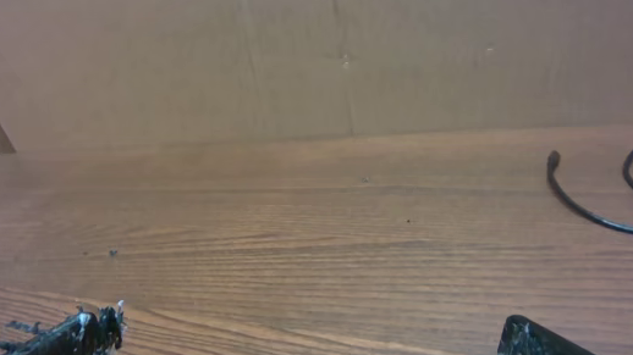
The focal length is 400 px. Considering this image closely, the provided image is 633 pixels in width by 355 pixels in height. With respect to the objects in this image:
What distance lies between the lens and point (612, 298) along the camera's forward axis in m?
0.285

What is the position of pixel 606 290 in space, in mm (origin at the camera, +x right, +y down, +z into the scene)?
(214, 84, 292)

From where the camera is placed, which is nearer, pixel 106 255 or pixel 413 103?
pixel 106 255

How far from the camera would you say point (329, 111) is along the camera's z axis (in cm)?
62.7

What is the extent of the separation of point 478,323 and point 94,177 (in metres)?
0.652

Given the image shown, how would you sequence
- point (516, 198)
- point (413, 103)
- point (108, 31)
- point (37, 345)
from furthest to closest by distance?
1. point (108, 31)
2. point (413, 103)
3. point (516, 198)
4. point (37, 345)

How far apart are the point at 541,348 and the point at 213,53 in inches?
25.40

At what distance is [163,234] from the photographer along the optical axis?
0.475m

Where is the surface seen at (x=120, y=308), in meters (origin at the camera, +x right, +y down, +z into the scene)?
(-0.188, 0.126, 0.371)

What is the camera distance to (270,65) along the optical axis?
0.620m

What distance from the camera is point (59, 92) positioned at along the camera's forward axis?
2.581 feet

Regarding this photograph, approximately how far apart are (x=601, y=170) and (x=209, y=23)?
0.559 meters

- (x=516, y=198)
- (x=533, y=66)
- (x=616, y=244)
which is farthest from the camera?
(x=533, y=66)

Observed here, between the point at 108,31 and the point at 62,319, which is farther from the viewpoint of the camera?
the point at 108,31

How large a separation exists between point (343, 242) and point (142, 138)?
0.548 metres

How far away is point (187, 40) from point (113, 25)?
14.6cm

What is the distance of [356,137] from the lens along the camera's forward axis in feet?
2.066

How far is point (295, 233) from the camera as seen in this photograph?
42.8 cm

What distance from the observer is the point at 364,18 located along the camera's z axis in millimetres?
546

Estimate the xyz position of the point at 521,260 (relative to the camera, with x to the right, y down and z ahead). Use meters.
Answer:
(0.172, 0.070, 0.334)

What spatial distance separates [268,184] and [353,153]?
133 mm

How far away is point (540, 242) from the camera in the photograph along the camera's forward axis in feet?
1.144

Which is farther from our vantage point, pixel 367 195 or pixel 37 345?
pixel 367 195
